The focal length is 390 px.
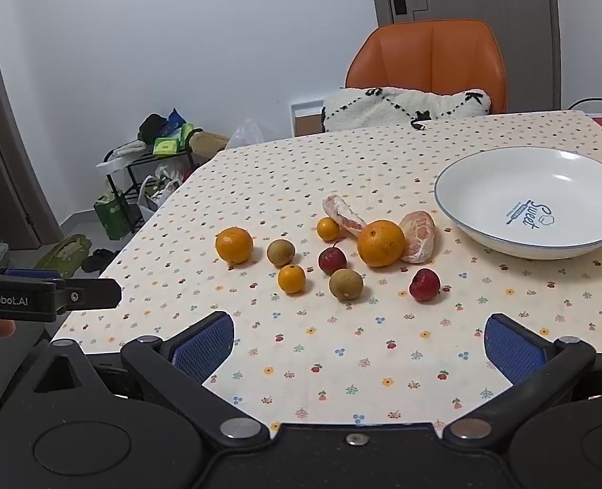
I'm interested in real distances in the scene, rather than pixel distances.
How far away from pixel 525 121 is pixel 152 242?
619mm

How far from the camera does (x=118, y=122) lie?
7.041 ft

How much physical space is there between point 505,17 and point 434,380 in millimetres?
1830

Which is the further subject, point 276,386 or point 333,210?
point 333,210

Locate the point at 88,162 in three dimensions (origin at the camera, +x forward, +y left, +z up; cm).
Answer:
(235.8, 146.4, 52.1)

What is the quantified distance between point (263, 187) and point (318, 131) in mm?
1347

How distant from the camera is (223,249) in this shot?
39.8 cm

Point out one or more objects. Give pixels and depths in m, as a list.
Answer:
- empty white bowl (535, 202): 0.358 m
- large orange (234, 246): 0.395 m
- brown fruit (281, 252): 0.379 m
- bigger orange (381, 243): 0.329 m

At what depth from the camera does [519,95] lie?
1604 millimetres

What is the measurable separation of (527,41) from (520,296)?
1.76 meters

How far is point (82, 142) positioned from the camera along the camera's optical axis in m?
2.28

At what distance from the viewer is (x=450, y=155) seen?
0.51 m

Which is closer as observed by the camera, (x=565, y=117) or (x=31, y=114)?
(x=565, y=117)

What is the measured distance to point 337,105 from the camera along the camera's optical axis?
3.438 feet

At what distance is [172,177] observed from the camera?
1.98 metres

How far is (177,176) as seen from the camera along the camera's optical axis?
199.8 centimetres

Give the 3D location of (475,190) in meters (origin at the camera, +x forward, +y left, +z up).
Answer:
(0.394, -0.188, 0.058)

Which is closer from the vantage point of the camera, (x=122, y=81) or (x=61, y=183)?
(x=122, y=81)
